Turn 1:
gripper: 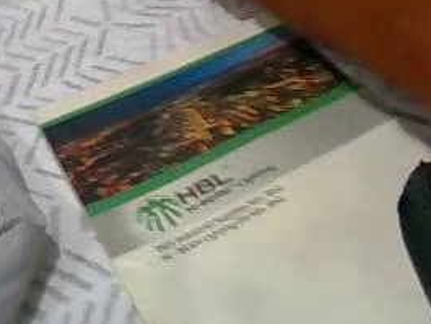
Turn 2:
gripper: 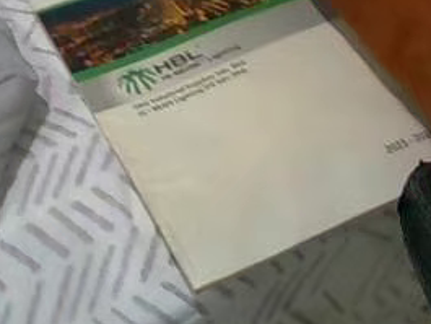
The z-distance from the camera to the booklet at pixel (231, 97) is 43.4 cm.
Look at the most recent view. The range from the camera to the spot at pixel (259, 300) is 37.7 cm.
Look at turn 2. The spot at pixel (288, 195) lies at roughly 38.3 cm from the camera.
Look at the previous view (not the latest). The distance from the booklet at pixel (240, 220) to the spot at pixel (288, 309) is 6.2 cm.
